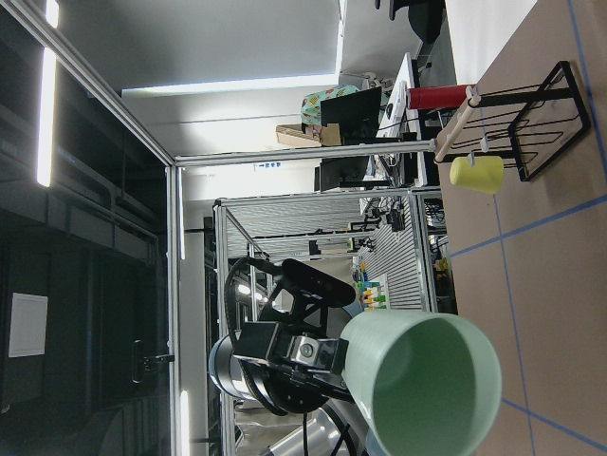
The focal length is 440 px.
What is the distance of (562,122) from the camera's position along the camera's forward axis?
76.4cm

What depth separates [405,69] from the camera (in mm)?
2331

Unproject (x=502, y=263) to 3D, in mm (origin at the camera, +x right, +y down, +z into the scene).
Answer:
(484, 91, 1068)

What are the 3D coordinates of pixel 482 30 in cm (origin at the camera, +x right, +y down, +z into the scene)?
(53.2, -58.3, 130.2)

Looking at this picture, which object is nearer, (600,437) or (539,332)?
(600,437)

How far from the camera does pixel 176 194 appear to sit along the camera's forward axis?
157.3cm

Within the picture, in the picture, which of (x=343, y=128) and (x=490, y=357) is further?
(x=343, y=128)

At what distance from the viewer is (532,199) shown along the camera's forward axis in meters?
0.899

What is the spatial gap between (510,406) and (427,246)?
1.063 m

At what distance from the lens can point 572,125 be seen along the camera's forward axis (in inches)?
29.13

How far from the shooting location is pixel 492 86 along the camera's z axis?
104.0cm

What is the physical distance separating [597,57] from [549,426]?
2.333 feet

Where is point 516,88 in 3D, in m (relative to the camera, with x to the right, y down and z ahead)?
(0.444, -0.287, 0.913)

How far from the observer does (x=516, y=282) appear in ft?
3.283

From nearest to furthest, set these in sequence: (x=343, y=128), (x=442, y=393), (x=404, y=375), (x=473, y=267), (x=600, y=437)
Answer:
(x=442, y=393)
(x=404, y=375)
(x=600, y=437)
(x=473, y=267)
(x=343, y=128)

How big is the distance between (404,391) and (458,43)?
1.489 m

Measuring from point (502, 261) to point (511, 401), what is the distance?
345 mm

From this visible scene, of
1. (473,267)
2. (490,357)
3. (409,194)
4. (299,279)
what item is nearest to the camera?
(490,357)

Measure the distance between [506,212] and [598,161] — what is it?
344 mm

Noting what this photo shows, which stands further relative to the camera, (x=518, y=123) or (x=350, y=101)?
(x=350, y=101)

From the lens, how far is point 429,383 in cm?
28.8

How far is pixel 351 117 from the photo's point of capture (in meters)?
2.338

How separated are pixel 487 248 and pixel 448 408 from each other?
0.968m
